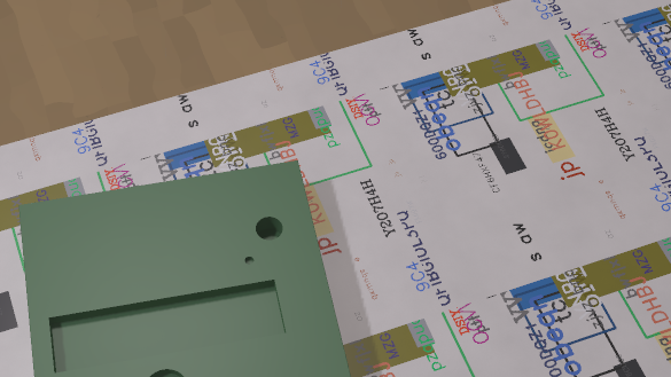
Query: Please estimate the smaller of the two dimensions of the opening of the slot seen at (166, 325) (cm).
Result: 4 centimeters
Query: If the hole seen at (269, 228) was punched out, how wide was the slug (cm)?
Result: 2 centimeters
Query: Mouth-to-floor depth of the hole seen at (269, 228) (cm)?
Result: 2 centimeters
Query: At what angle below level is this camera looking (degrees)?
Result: 57 deg
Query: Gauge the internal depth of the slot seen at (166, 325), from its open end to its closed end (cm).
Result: 1 centimeter
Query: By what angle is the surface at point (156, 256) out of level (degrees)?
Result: 0 deg
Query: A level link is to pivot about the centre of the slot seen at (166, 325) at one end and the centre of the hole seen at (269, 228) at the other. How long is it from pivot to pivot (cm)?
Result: 11 centimeters
